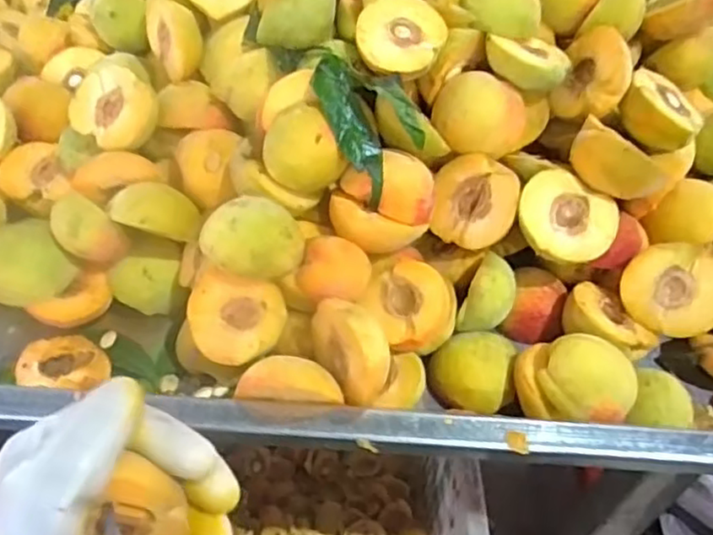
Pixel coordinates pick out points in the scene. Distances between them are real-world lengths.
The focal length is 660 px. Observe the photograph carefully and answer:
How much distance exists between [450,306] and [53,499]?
27.4 centimetres

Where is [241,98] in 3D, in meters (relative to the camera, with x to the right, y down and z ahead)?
(-0.083, -0.122, 0.476)

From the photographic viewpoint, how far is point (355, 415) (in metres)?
0.389

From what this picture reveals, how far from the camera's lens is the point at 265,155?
1.426 ft

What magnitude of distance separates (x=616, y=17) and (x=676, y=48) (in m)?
0.075

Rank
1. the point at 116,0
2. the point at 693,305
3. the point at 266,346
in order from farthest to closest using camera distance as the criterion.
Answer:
the point at 116,0 → the point at 693,305 → the point at 266,346

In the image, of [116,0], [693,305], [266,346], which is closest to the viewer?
[266,346]

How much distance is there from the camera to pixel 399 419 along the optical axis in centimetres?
38.8

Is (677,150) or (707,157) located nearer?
(677,150)

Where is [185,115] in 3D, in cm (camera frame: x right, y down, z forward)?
(-12.8, -11.3, 48.8)

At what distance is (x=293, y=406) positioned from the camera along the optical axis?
0.386 meters

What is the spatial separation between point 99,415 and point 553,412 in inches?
10.61

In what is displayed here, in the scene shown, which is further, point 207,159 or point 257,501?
point 257,501

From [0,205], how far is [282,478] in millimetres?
475

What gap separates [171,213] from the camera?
447 millimetres

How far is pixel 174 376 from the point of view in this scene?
0.453 m

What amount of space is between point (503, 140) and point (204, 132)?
0.706ft

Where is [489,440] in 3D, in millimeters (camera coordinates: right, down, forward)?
(77, 99, 381)

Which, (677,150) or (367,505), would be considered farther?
(367,505)

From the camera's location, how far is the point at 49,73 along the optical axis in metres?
0.573

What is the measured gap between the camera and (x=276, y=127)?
1.409 feet

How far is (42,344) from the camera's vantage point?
17.34 inches

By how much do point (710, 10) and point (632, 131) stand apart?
5.00 inches
